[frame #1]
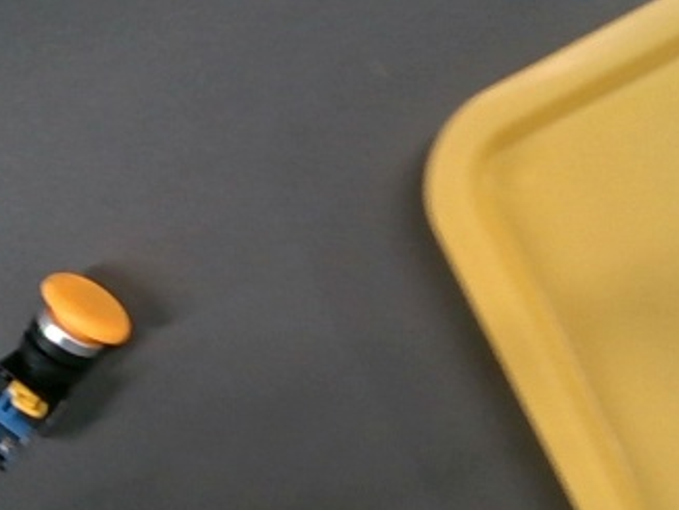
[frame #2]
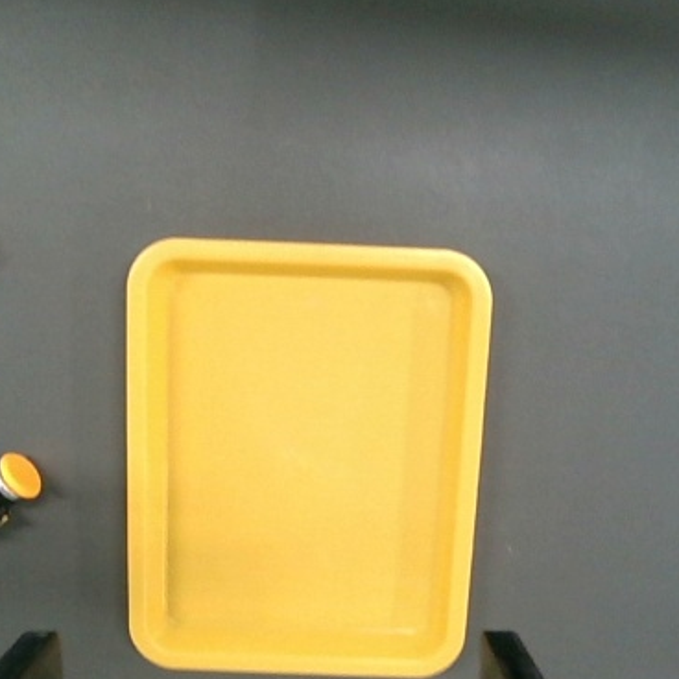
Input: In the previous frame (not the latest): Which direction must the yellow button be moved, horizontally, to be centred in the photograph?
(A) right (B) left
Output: A
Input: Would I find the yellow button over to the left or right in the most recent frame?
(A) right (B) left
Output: B
